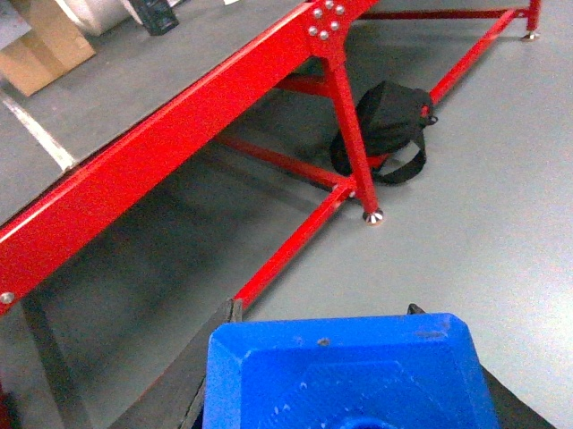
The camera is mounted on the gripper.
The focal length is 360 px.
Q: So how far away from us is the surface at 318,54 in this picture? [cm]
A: Along the camera's viewing axis, the surface at 318,54 is 85 centimeters out.
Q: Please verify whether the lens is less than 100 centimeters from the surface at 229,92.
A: yes
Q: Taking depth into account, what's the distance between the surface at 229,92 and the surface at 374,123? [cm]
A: The segment joining the surface at 229,92 and the surface at 374,123 has a length of 68 centimeters.
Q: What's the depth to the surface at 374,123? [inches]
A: The z-distance from the camera to the surface at 374,123 is 50 inches.
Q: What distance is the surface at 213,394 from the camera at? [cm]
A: From the viewpoint of this photo, the surface at 213,394 is 6 centimeters away.
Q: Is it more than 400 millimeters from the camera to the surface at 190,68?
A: yes
